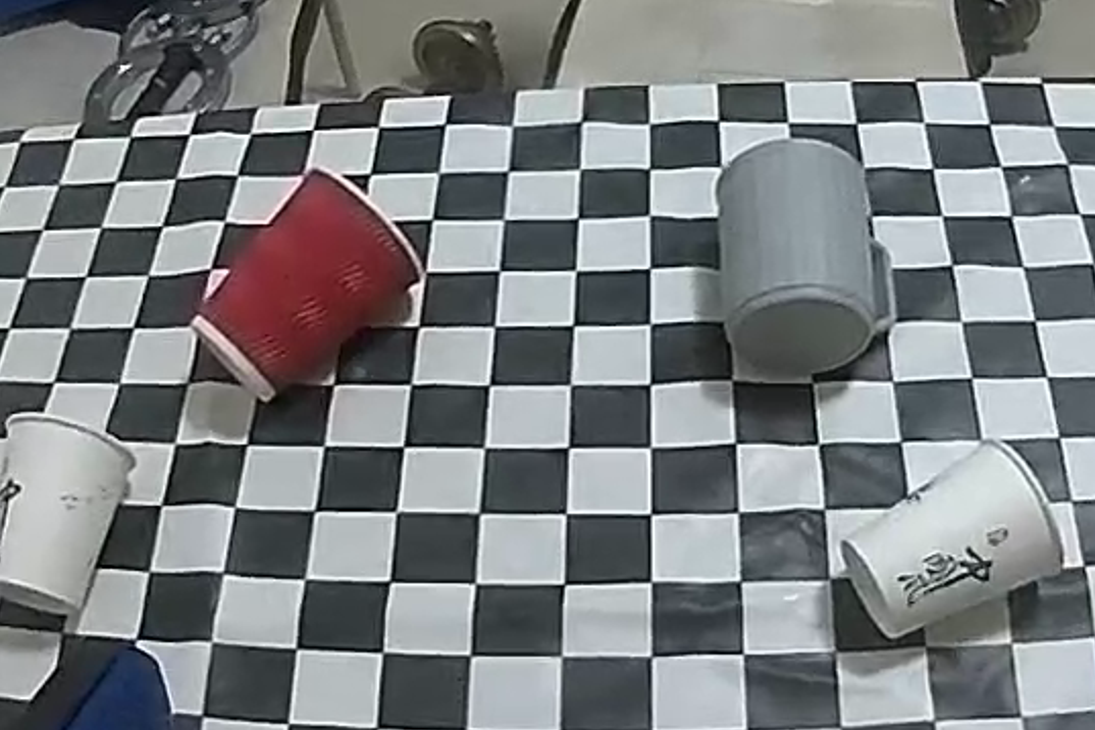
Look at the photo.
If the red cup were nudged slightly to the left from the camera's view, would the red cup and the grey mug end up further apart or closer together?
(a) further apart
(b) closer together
a
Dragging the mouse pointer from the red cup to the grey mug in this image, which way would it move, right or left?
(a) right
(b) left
a
